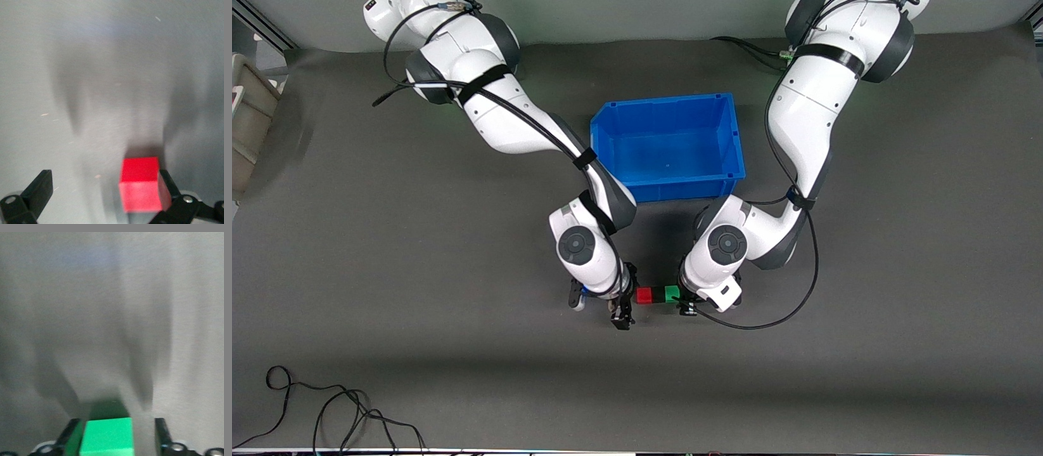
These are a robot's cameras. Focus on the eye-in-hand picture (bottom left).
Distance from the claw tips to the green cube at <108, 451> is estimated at 1.4 in.
